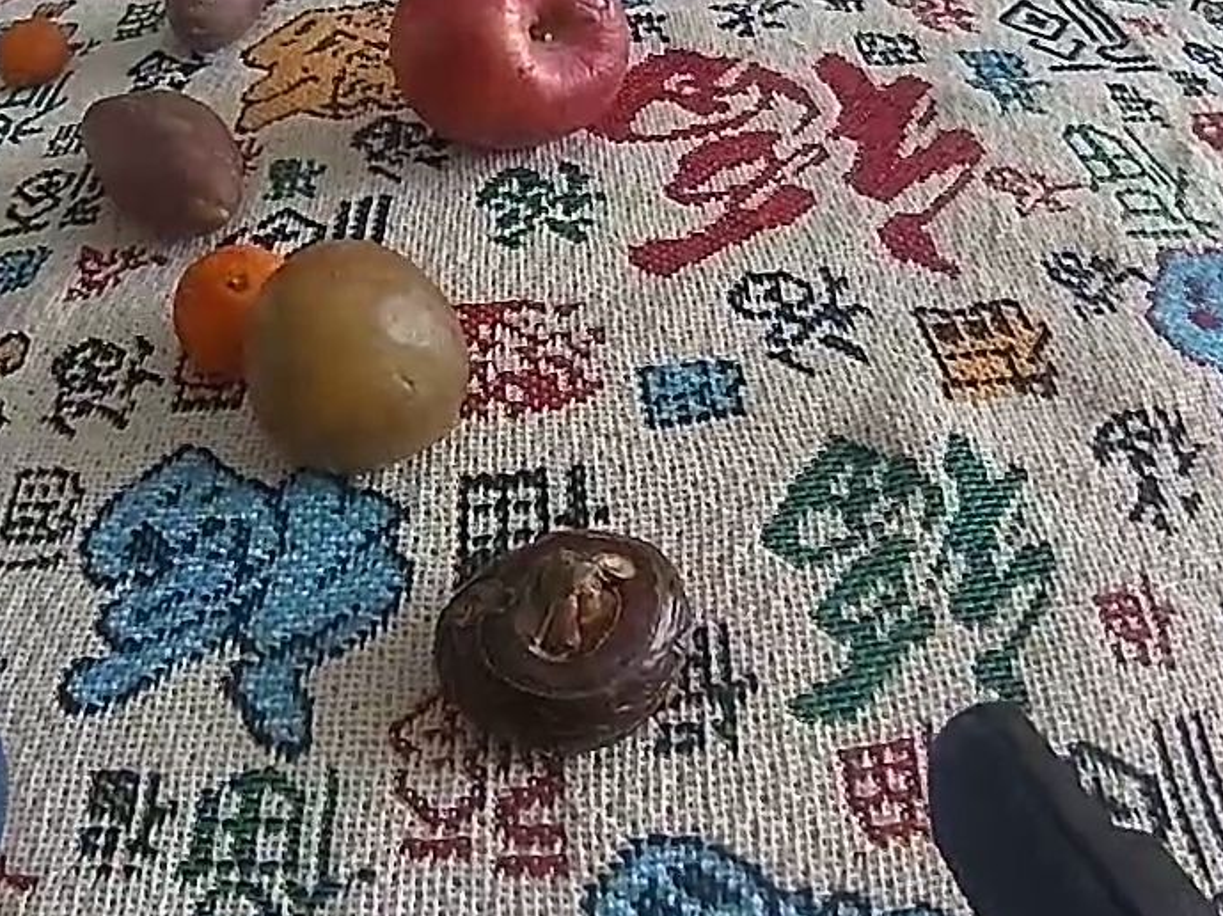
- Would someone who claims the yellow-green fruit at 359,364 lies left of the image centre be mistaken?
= no
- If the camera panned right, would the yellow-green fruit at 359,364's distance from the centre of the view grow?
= yes
